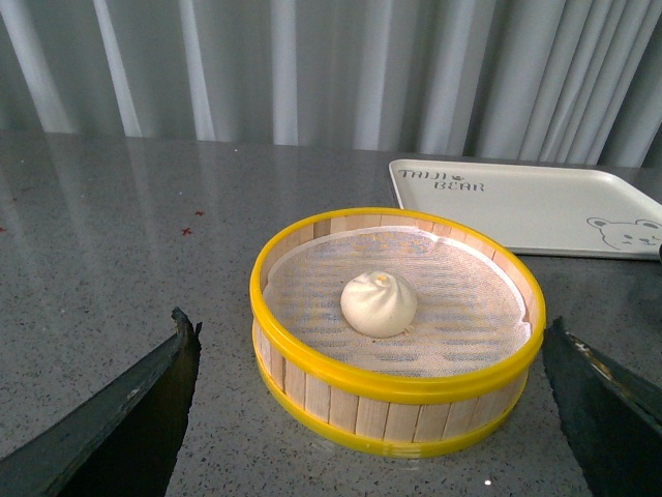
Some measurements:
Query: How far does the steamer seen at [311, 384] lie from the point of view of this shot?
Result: roughly 24.4 cm
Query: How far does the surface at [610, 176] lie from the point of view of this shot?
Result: roughly 68.0 cm
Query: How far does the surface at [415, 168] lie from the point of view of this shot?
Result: roughly 69.4 cm
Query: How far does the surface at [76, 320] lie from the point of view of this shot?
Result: roughly 34.6 cm
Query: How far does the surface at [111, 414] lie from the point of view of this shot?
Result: roughly 6.8 cm
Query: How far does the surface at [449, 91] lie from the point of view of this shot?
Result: roughly 69.9 cm
